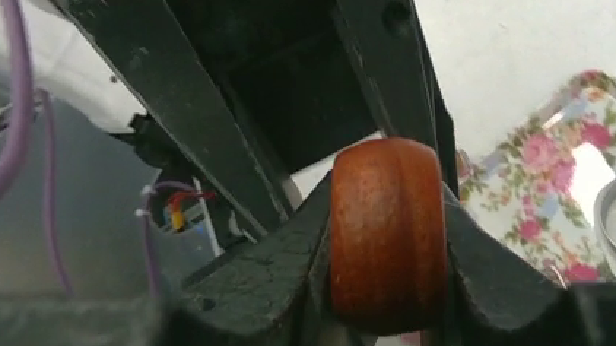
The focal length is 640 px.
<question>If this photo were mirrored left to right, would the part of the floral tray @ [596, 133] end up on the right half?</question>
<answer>no</answer>
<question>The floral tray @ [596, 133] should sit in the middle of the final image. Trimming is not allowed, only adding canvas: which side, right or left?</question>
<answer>right</answer>
